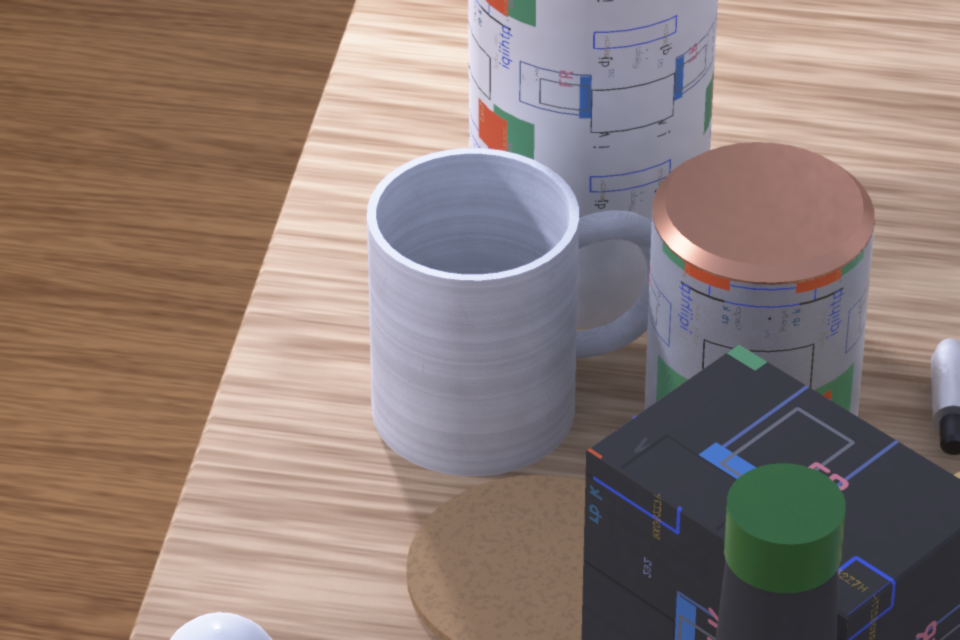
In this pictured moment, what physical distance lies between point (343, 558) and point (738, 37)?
33.8 centimetres

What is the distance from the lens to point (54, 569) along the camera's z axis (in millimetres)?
2139

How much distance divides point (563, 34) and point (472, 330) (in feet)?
0.35

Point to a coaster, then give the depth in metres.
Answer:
(502, 561), 1.230 metres

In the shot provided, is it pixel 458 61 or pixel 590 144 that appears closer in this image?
pixel 590 144

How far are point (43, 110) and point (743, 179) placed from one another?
132.5 cm

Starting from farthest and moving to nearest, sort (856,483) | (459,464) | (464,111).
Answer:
(464,111)
(459,464)
(856,483)

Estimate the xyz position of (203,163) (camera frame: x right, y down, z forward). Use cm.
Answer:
(-18.5, -10.5, 243.7)

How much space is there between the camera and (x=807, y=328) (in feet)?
3.93

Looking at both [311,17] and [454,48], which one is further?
[311,17]

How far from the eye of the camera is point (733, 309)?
119.3cm

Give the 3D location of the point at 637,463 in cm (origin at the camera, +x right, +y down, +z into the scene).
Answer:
(4.4, 4.1, 102.7)

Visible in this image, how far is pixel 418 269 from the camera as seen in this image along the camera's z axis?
121.6 centimetres

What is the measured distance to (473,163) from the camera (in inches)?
49.88

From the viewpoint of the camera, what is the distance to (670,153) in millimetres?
1290

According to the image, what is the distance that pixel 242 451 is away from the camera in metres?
1.28

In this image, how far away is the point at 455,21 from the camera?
1.48 m

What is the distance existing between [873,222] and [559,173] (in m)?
0.13
